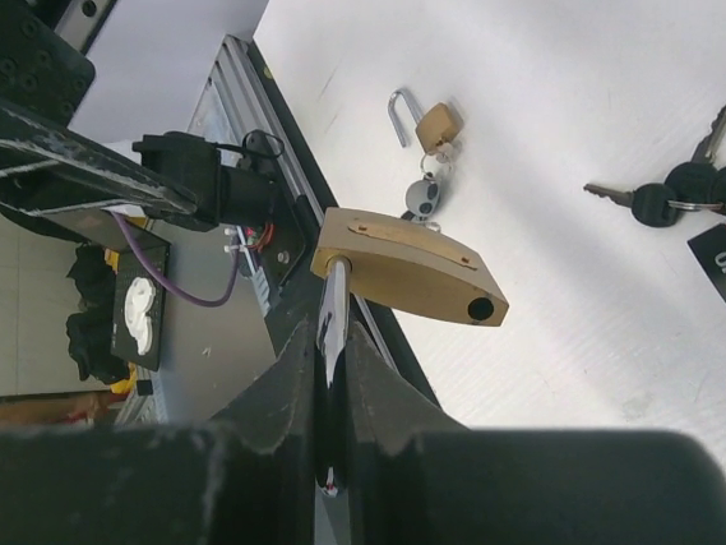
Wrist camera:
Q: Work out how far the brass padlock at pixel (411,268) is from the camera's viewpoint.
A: The depth is 15.9cm.
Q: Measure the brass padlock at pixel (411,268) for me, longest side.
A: Estimated 6.3cm.
